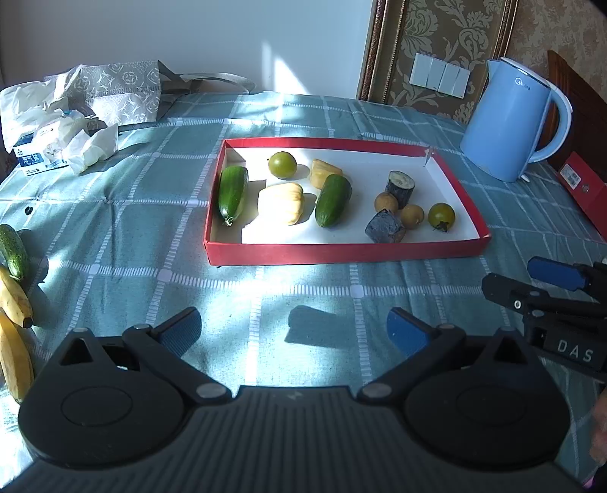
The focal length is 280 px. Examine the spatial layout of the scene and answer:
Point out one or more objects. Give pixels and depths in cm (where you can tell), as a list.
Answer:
- bananas (13, 299)
- red tray (341, 253): 26.0 cm

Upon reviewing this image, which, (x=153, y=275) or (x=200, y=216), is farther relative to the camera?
(x=200, y=216)

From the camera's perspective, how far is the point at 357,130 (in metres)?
0.478

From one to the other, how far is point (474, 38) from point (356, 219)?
0.668 metres

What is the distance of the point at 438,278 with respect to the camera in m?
0.275

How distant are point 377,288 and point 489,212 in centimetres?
26.5

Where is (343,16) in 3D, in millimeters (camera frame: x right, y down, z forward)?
(121, -557, 534)

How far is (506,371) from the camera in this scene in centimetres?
5.5

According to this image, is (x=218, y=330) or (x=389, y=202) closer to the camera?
(x=218, y=330)

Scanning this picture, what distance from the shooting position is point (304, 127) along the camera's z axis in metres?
0.463

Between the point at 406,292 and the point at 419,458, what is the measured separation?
0.789 ft

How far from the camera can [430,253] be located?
278mm

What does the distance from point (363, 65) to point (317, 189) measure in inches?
17.51

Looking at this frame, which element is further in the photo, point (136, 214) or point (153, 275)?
point (136, 214)

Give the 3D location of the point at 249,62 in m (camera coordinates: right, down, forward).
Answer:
(-0.123, -0.481, 0.648)

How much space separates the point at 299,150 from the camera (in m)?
0.380

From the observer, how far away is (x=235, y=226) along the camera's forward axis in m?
0.293

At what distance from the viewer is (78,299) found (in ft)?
0.710
